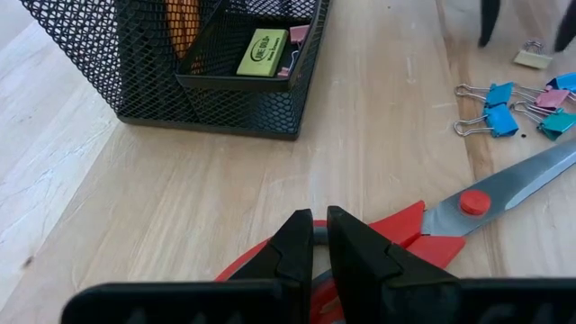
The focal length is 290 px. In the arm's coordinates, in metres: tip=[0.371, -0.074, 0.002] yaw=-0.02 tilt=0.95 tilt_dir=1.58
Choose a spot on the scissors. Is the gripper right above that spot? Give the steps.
Scissors: pixel (451, 216)
Spot straight below the gripper: (316, 234)
Error right in the image ≈ 0.052 m
Error up in the image ≈ 0.001 m
Image right, in the arm's axes = (cos(yaw), sin(yaw)) = (cos(-0.02), sin(-0.02)) = (1.000, -0.020)
Image up, in the arm's axes = (-sin(yaw), cos(yaw)) = (0.020, 1.000)
Move = error right · image right + error up · image up = 0.052 · (1.000, -0.020) + 0.001 · (0.020, 1.000) = (0.052, 0.000) m
Target = tip + move = (0.371, -0.074) + (0.052, 0.000) = (0.423, -0.074) m
Distance to move = √(0.052² + 0.000²) = 0.052 m
Lined up (within 0.02 m)? 0.052 ≥ 0.02, so no
